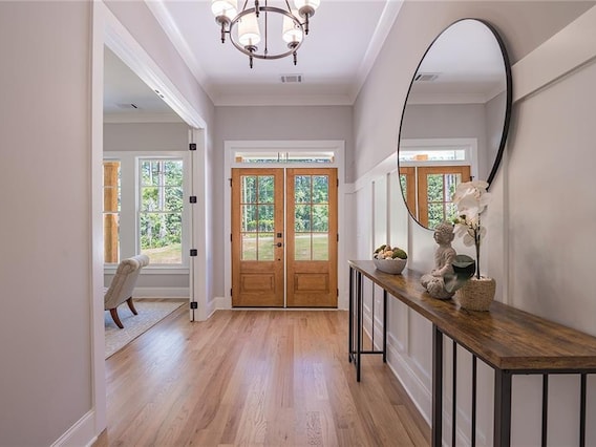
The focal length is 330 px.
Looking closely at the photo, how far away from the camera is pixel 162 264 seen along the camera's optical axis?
210 inches

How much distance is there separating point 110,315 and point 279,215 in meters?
2.44

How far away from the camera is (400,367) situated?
244 centimetres

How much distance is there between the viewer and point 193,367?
2625 millimetres

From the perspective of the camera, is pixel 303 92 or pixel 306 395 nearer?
pixel 306 395

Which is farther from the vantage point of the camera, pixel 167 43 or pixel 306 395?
pixel 167 43

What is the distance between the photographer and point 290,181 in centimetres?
453

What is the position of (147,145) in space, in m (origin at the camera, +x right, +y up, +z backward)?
(-2.42, 1.25, -5.21)

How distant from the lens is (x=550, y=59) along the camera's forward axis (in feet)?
3.49

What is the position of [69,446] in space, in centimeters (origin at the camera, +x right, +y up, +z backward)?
(-109, -106, -154)

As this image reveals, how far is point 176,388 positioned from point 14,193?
1662mm

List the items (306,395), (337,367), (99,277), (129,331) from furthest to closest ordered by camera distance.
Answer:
(129,331) → (337,367) → (306,395) → (99,277)

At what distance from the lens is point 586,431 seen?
0.97 meters

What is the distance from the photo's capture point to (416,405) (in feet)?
6.80

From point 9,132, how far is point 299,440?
1.92 m

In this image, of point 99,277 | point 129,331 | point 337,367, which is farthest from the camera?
point 129,331

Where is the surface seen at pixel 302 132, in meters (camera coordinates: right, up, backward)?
(0.06, 1.24, -4.51)

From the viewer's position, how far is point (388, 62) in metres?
2.85

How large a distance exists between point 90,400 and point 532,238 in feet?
7.16

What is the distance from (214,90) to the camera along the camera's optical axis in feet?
13.9

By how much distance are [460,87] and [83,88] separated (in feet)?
6.19

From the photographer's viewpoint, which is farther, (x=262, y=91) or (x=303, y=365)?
(x=262, y=91)

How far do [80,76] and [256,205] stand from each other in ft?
9.80
